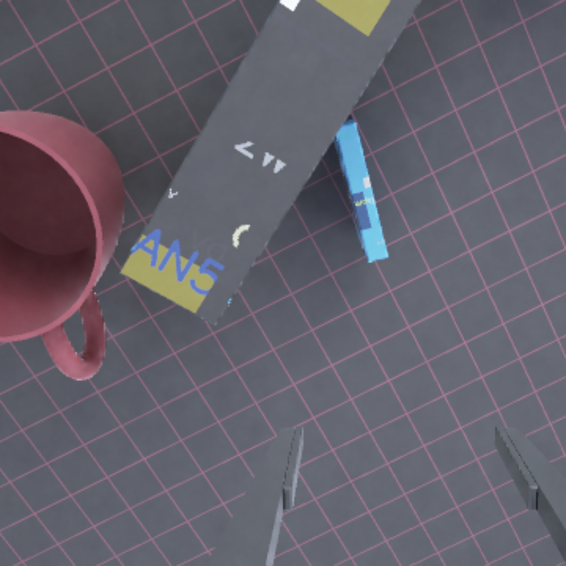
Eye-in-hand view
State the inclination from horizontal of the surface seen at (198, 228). 0°
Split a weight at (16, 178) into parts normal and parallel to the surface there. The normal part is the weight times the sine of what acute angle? 90°
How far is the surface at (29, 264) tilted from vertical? 10°
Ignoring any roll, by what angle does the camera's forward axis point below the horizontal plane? 72°
